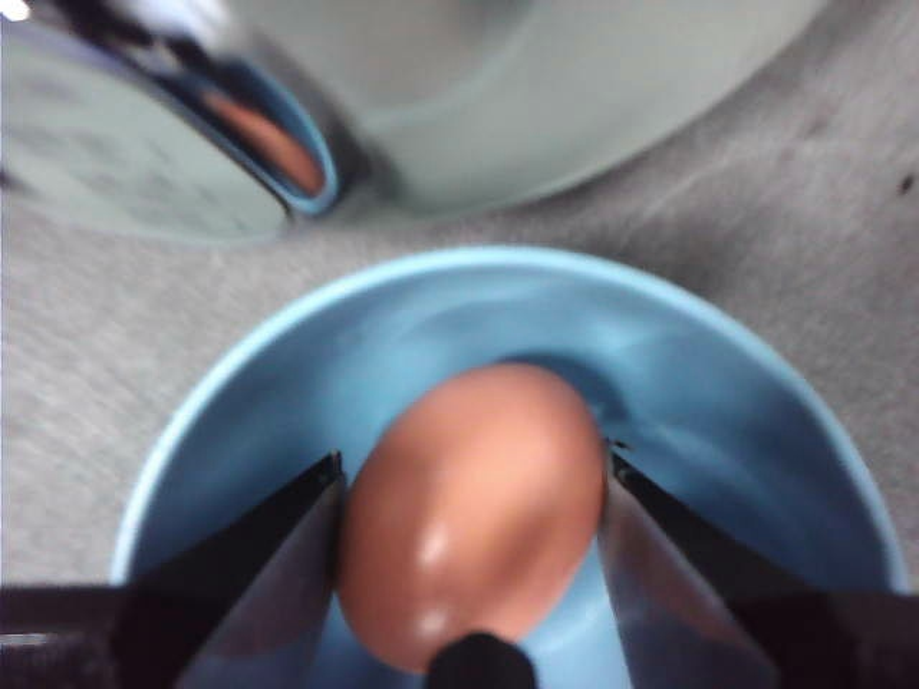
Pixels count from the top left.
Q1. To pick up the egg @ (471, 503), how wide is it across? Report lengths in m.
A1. 0.040

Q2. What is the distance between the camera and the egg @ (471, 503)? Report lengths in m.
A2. 0.102

